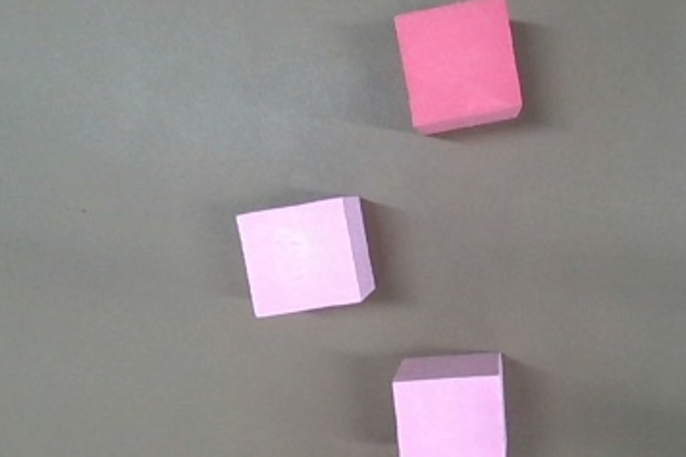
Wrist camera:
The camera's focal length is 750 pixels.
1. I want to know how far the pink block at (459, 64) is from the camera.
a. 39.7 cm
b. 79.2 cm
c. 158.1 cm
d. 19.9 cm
a. 39.7 cm
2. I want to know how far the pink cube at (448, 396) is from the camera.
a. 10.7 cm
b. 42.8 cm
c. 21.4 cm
b. 42.8 cm
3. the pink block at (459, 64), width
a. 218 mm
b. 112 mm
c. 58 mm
c. 58 mm
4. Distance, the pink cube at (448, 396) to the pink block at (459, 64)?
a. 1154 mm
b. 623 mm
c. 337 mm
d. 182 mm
d. 182 mm
